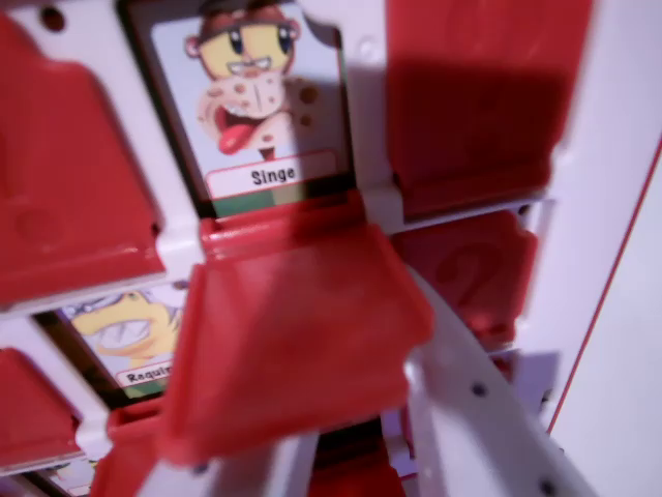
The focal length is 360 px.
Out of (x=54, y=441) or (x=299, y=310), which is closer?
(x=299, y=310)

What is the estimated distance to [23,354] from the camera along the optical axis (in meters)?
0.06

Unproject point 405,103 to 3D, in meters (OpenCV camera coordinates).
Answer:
(0.010, -0.018, 0.049)

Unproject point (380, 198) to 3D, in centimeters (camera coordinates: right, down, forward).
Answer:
(0.7, -0.6, 5.5)

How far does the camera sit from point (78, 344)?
0.224ft

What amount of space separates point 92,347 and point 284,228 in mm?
47

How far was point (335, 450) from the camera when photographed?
0.10 metres

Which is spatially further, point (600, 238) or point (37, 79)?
point (600, 238)

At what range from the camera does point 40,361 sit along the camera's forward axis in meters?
0.06

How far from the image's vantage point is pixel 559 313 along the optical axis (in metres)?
0.08

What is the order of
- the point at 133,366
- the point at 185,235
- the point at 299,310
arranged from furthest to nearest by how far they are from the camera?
the point at 133,366
the point at 185,235
the point at 299,310

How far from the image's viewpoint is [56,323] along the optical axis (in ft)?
0.21

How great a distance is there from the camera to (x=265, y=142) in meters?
0.06

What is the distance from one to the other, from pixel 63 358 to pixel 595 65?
0.322ft

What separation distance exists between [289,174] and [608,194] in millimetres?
55

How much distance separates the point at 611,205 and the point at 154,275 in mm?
78

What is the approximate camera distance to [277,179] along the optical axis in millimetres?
59

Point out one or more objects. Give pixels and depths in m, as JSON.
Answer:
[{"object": "white game board", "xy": [596, 154], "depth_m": 0.058}]
